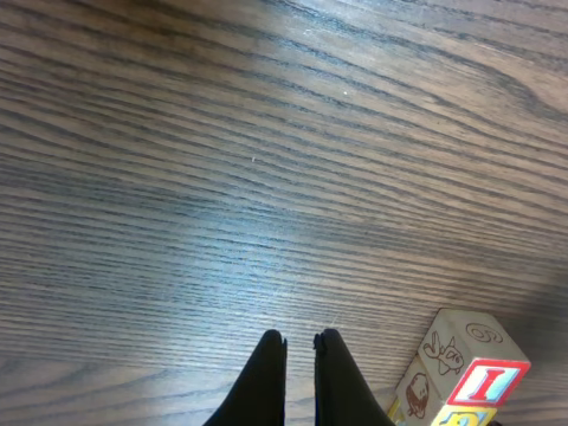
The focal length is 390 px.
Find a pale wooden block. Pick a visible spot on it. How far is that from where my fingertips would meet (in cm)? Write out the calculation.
Where the fingertips would meet: pixel (291, 350), depth ≈ 9.5 cm
Pale wooden block: pixel (475, 361), depth ≈ 15.7 cm
Forward = object depth - fingertip depth = 15.7 - 9.5 = 6.2 cm
Right of the fingertips ≈ 7.5 cm
Down from the fingertips ≈ 2.7 cm
Total distance = sqrt(forward^2 + right^2 + down^2) = sqrt(6.2^2 + 7.5^2 + 2.7^2) = 10.1 cm
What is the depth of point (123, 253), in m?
0.146
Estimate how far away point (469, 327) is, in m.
0.174
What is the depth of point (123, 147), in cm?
12.7
